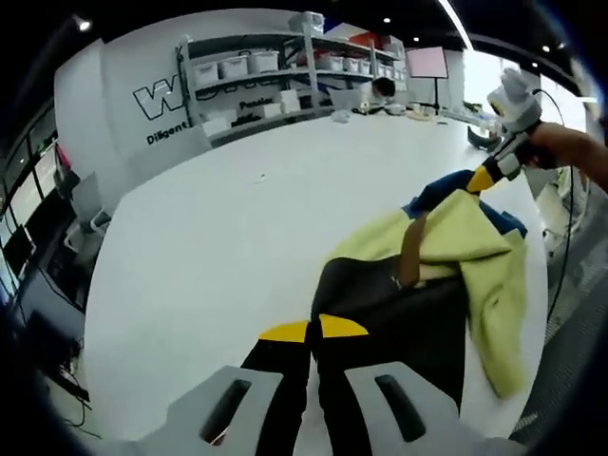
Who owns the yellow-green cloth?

The photo can't show who owns the yellow-green cloth.

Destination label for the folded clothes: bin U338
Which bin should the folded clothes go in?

The folded clothes should go in bin U338.

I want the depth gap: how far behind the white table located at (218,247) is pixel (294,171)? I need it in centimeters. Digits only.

18.4

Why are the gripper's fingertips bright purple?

The gripper's fingertips aren't purple; they are yellow.

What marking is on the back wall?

The back wall has dark lettering on it, including the word "Diligent".

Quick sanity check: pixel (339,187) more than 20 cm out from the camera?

yes

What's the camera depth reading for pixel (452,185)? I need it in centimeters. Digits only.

23.9

